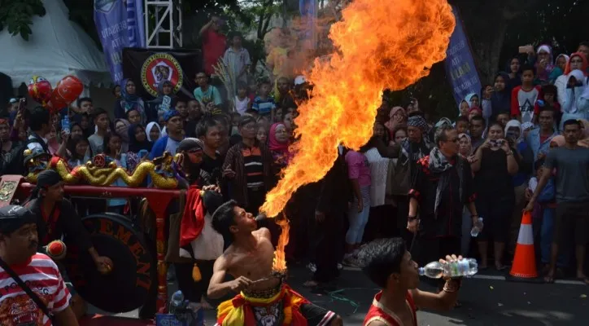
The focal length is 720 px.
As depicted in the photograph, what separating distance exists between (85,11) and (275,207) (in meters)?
11.5

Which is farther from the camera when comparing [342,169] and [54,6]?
[54,6]

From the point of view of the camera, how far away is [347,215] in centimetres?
881

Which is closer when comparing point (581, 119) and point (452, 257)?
point (452, 257)

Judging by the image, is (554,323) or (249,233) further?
(554,323)

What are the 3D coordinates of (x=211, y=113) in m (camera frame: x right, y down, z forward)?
(-1.23, -0.73, 10.57)

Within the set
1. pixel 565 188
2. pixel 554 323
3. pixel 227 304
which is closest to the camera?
pixel 227 304

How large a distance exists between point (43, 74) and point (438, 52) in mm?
9436

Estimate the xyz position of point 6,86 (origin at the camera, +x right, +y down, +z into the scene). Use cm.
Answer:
(-562, -149, 1402)

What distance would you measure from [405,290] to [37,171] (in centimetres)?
370

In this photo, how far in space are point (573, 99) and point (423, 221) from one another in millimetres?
3514

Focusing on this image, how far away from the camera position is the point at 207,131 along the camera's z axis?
7.20 meters

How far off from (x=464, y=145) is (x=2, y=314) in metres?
6.17

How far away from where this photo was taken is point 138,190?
5.95 m

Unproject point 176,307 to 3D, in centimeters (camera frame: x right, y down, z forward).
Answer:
(-93, 114, 568)

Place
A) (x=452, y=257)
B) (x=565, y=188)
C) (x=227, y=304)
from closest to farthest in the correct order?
(x=452, y=257), (x=227, y=304), (x=565, y=188)

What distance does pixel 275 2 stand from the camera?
18250mm

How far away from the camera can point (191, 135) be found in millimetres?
9789

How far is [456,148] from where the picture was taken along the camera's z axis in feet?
23.9

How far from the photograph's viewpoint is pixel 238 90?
11281 millimetres

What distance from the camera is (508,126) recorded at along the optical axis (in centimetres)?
893

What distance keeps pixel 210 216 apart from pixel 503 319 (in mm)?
2970

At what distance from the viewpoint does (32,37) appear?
14586 mm
